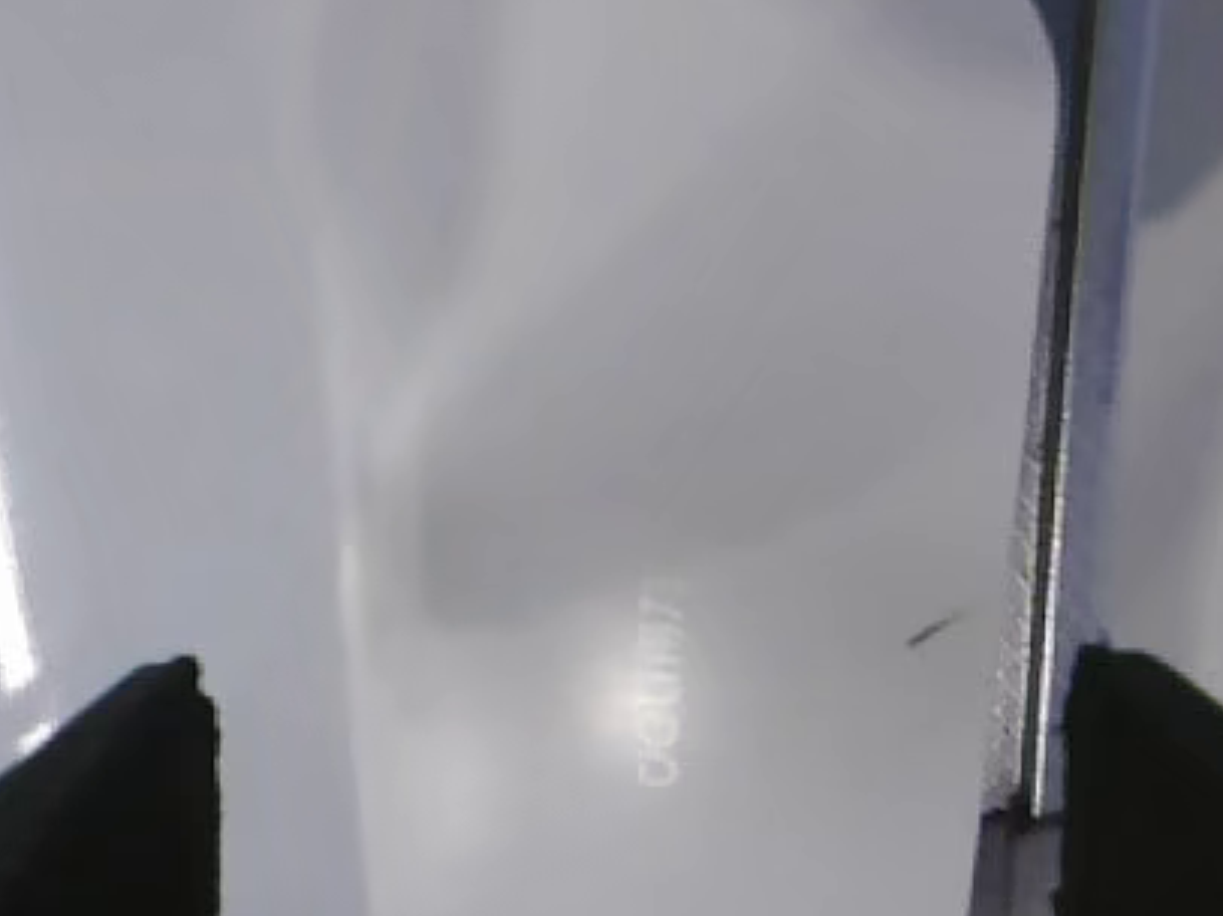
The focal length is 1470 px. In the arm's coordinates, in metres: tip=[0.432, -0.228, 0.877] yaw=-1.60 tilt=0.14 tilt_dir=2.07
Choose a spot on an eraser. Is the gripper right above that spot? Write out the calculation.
Eraser: at (685, 378)
Spot straight below the gripper: (648, 646)
Error right in the picture ≈ 0.002 m
Error up in the picture ≈ 0.025 m
Picture right, in the arm's axes = (cos(yaw), sin(yaw)) = (cos(-1.60), sin(-1.60)) = (-0.029, -1.000)
Picture up, in the arm's axes = (-sin(yaw), cos(yaw)) = (1.000, -0.029)
Move = error right × picture right + error up × picture up = 0.002 × (-0.029, -1.000) + 0.025 × (1.000, -0.029) = (0.025, -0.003) m
Goal = tip + move = (0.432, -0.228) + (0.025, -0.003) = (0.457, -0.231) m
Distance to move = √(0.025² + (-0.003)²) = 0.025 m
Lined up (within 0.02 m)? 0.025 ≥ 0.02, so no
